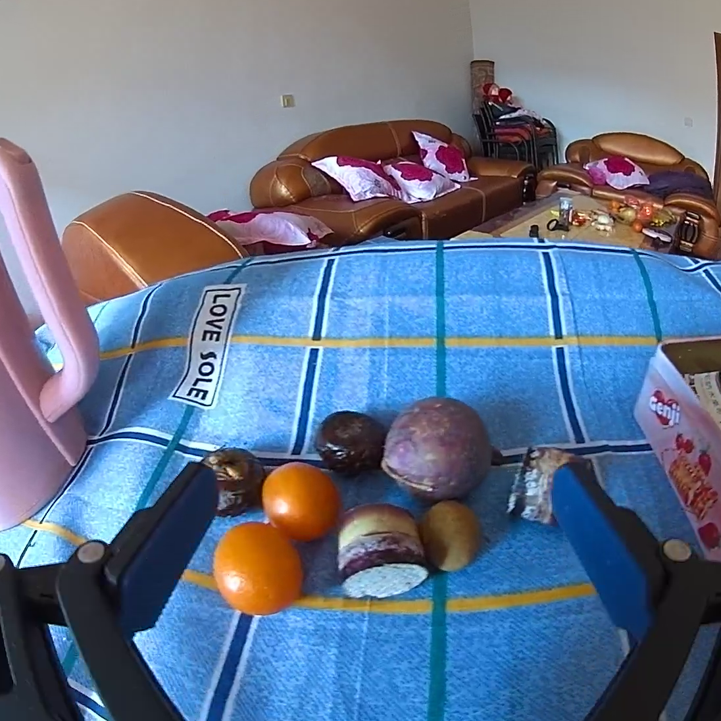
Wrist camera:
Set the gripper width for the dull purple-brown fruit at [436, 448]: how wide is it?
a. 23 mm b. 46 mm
b.

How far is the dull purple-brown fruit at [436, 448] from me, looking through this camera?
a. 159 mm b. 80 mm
a.

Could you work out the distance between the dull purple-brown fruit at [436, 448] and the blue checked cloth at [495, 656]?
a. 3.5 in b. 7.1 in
a.

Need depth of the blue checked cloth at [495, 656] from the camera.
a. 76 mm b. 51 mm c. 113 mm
c.

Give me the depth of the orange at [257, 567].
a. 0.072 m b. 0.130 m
b.

